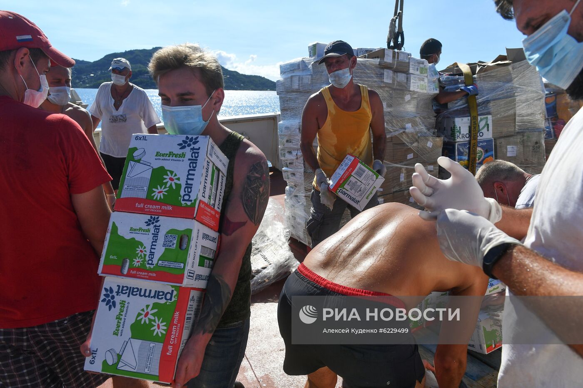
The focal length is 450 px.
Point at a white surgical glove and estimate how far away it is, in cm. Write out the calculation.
Location: (451, 192)
Endpoints: (412, 179), (501, 208)
Size in pixels = sqrt((501 - 412)^2 + (208 - 179)^2) = 94 px
Actual size ≈ 18.9 cm
Depth = focal length * actual size / size in pixels = 450 * 18.9 / 94 = 90.5 cm
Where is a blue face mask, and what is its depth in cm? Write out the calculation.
Location: (185, 119)
Endpoints: (164, 121), (212, 116)
Size in pixels = sqrt((212 - 164)^2 + (121 - 116)^2) = 48 px
Actual size ≈ 11.7 cm
Depth = focal length * actual size / size in pixels = 450 * 11.7 / 48 = 109.7 cm
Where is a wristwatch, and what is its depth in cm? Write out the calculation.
Location: (494, 257)
Endpoints: (484, 272), (505, 242)
Size in pixels = sqrt((505 - 484)^2 + (272 - 242)^2) = 37 px
Actual size ≈ 5.8 cm
Depth = focal length * actual size / size in pixels = 450 * 5.8 / 37 = 70.5 cm
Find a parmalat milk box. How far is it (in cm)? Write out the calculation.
Location: (142, 328)
Endpoints: (86, 370), (195, 289)
Size in pixels = sqrt((195 - 86)^2 + (370 - 289)^2) = 136 px
Actual size ≈ 26.2 cm
Depth = focal length * actual size / size in pixels = 450 * 26.2 / 136 = 86.7 cm
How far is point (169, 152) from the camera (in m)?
0.933
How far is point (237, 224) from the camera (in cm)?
101.1
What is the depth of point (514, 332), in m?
0.765
